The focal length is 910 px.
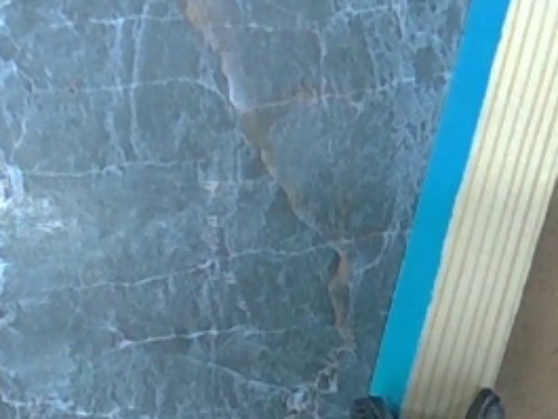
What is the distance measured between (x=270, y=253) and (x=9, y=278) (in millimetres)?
40

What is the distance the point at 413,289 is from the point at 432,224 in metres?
0.011

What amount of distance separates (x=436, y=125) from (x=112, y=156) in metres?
0.052

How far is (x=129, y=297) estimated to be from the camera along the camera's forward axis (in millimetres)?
154

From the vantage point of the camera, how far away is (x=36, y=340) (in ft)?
0.504

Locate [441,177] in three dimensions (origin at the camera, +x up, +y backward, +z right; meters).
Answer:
(0.005, -0.147, 0.027)

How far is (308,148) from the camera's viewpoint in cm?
15.1

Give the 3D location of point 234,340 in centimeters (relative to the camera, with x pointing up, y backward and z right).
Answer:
(-2.2, -15.6, -0.7)

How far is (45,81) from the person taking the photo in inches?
5.75

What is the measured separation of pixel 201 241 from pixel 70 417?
0.037 metres

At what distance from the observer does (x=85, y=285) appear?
15.3 centimetres

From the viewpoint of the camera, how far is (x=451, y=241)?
143 millimetres

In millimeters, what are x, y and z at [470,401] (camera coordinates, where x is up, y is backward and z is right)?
(-32, -148, 32)

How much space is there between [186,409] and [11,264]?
1.43 inches

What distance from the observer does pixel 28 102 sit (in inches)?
5.77

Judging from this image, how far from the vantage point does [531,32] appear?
0.453 ft

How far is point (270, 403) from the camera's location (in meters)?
0.159

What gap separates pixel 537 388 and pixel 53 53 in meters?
0.095
